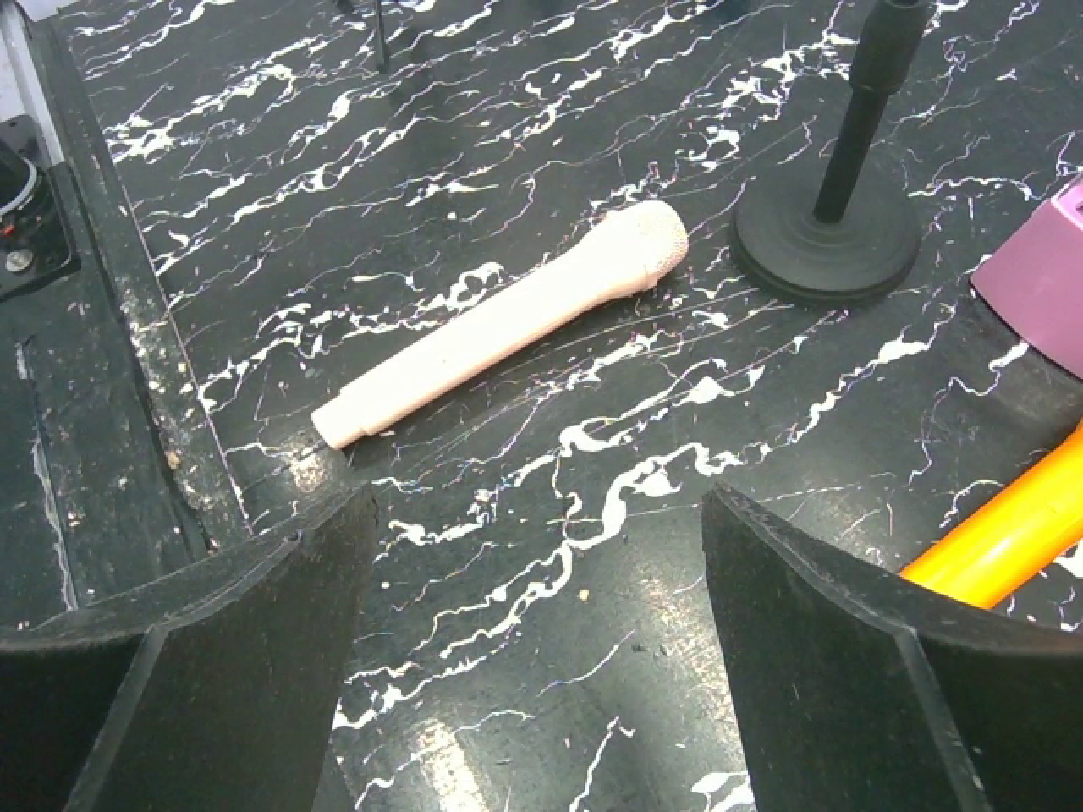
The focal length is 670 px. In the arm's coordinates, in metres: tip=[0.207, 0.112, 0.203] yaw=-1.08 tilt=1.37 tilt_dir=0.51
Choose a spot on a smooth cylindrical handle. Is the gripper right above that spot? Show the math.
Smooth cylindrical handle: pixel (1033, 523)
Going straight down, the gripper lands at: (582, 646)
Error right in the picture ≈ 0.198 m
Error up in the picture ≈ 0.039 m
Picture right, in the arm's axes = (cos(yaw), sin(yaw)) = (cos(-1.08), sin(-1.08)) = (0.471, -0.882)
Picture up, in the arm's axes = (-sin(yaw), cos(yaw)) = (0.882, 0.471)
Move = error right * picture right + error up * picture up = 0.198 * (0.471, -0.882) + 0.039 * (0.882, 0.471) = (0.128, -0.156) m
New position = tip + move = (0.207, 0.112) + (0.128, -0.156) = (0.335, -0.044) m
Length of the move = sqrt(0.128^2 + (-0.156)^2) = 0.202 m
Lined up (within 0.02 m)? 0.202 >= 0.02, so no
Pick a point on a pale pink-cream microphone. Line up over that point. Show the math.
Pale pink-cream microphone: pixel (637, 244)
Going straight down, the gripper lands at: (582, 646)
Error right in the picture ≈ 0.039 m
Error up in the picture ≈ 0.205 m
Picture right, in the arm's axes = (cos(yaw), sin(yaw)) = (cos(-1.08), sin(-1.08)) = (0.471, -0.882)
Picture up, in the arm's axes = (-sin(yaw), cos(yaw)) = (0.882, 0.471)
Move = error right * picture right + error up * picture up = 0.039 * (0.471, -0.882) + 0.205 * (0.882, 0.471) = (0.199, 0.062) m
New position = tip + move = (0.207, 0.112) + (0.199, 0.062) = (0.406, 0.174) m
Length of the move = sqrt(0.199^2 + 0.062^2) = 0.208 m
Lined up already (within 0.02 m)? 0.208 >= 0.02, so no
